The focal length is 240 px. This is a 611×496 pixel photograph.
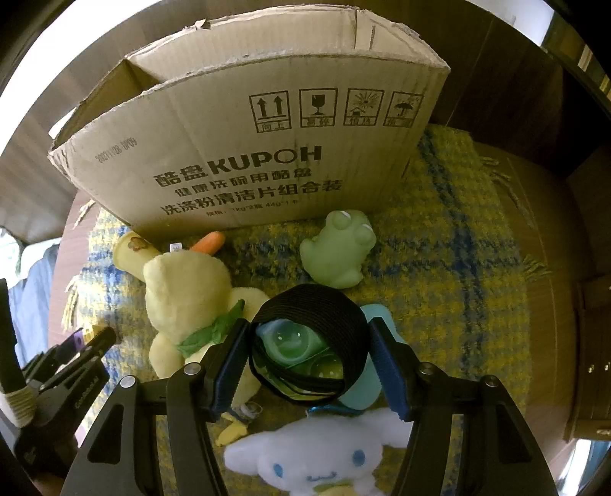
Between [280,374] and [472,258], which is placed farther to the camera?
[472,258]

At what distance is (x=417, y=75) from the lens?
0.08 metres

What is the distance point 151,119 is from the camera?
8.3 cm

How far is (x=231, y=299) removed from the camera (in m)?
0.17

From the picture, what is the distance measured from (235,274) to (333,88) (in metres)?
0.17

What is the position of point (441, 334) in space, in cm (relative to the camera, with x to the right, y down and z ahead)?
(11.7, 6.4, 17.3)

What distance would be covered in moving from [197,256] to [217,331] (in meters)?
0.06

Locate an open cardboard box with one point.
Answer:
[248, 152]

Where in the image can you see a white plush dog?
[317, 458]

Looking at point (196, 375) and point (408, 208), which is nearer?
point (196, 375)

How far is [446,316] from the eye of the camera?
0.584 feet

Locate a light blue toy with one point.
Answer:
[367,389]

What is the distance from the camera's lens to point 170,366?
156mm

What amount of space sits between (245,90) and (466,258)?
22.6 cm

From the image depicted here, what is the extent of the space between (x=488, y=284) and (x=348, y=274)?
0.490 ft

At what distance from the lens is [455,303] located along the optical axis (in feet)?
0.59

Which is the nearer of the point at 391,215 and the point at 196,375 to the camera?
the point at 196,375

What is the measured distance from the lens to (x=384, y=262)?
195 millimetres

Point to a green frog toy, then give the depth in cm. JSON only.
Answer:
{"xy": [340, 248], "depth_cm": 17.2}

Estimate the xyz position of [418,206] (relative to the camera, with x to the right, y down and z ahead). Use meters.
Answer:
(0.109, -0.054, 0.208)

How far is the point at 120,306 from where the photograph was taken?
0.19 meters
